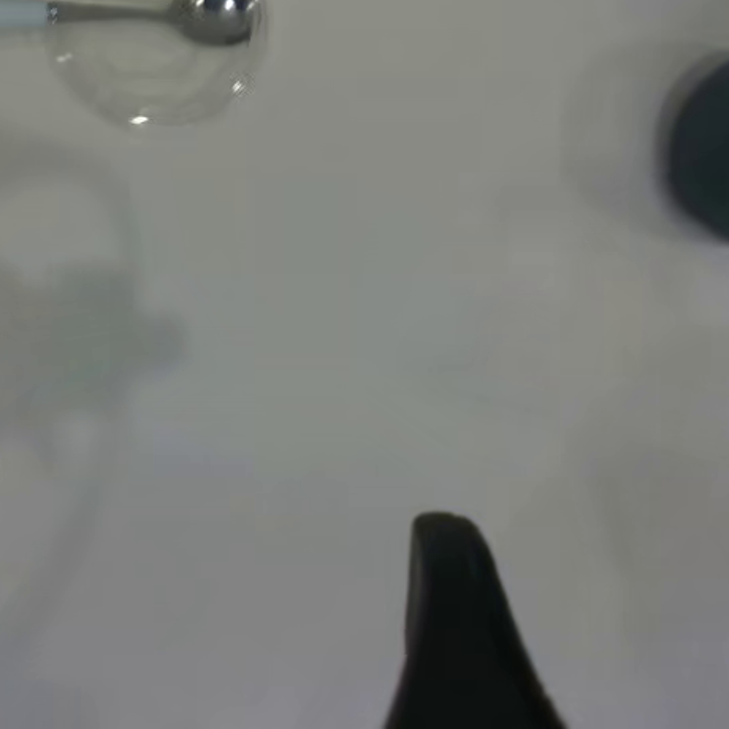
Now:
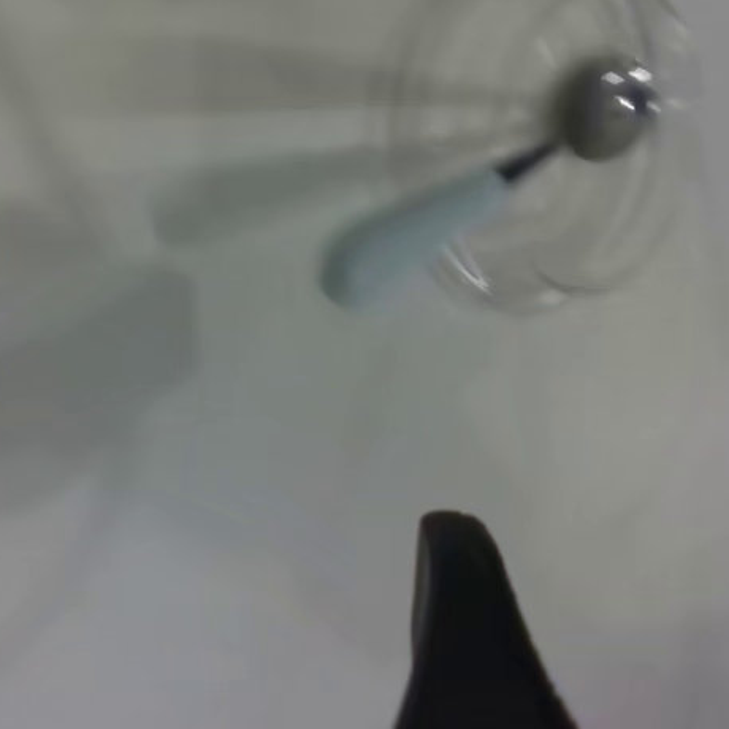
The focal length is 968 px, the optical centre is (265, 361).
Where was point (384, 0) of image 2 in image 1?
out of view
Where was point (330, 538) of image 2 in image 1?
[6, 266]
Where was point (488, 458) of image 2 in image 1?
[151, 251]
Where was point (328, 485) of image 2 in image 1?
[4, 229]
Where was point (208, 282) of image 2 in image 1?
out of view
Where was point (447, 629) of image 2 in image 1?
on the gripper
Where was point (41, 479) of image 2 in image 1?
out of view
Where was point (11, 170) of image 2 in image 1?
out of view
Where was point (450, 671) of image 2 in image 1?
on the gripper
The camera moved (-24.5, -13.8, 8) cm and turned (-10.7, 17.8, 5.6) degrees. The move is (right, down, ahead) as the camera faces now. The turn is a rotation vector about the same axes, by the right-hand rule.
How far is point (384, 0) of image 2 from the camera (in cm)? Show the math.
Same point in image 1: out of view, so can't triangulate
Estimated depth ≈ 22.5 cm
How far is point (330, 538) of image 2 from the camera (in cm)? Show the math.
Same point in image 1: (6, 266)
Lens distortion: small
Without the rotation = (6, 266) rotated by (10.7, -17.8, -5.6) degrees = (-397, 95)
Disparity in x = -397 − 330 = -727 px
Pixels from centre = -397 − 265 = -662 px
Depth = (focal length × move right − pixels from centre × move ahead) / disparity = (968 × (-24.5) − (-662) × 8) / (-727) = (-23716 − (-5296)) / (-727) = -18420 / (-727) = 25.3 cm
